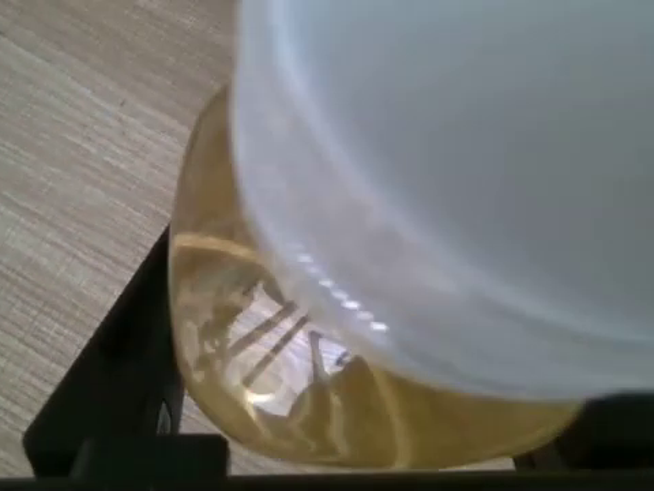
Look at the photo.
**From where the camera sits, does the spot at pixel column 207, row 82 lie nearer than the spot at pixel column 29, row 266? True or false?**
False.

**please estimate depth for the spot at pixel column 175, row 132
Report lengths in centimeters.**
20.6 centimetres.

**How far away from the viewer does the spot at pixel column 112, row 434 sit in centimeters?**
6.5 centimetres.

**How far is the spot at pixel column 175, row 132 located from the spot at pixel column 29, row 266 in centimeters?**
8.9 centimetres.

